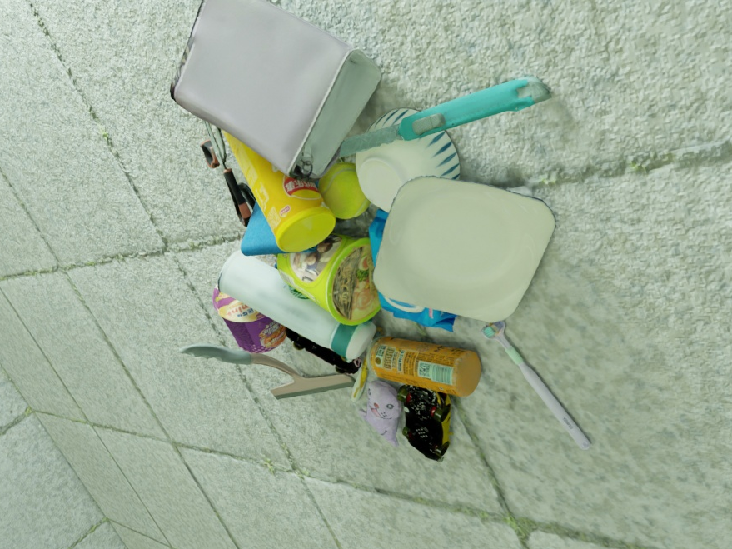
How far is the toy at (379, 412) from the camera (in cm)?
111.8
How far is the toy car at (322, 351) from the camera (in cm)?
110.9
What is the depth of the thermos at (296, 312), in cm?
104.6
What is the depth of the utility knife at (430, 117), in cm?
74.0
